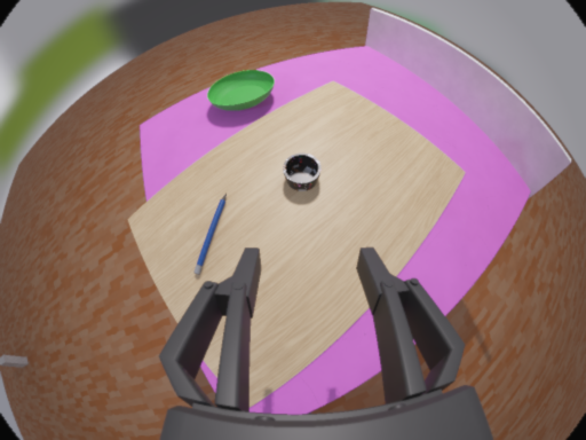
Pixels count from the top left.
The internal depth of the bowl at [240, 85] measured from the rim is 32 millimetres.
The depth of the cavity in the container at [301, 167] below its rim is 25 millimetres.
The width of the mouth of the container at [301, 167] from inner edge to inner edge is 48 millimetres.
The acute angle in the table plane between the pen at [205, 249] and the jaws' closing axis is 77°.
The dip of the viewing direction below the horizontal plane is 66°.
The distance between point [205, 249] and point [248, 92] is 365 millimetres.
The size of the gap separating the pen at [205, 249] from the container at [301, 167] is 92 millimetres.
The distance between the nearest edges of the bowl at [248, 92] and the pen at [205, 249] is 184 millimetres.
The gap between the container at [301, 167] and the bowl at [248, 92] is 161 millimetres.
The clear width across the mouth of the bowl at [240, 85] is 147 millimetres.
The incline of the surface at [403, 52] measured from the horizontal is 90°.
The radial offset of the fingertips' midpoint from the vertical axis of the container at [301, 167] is 163 millimetres.
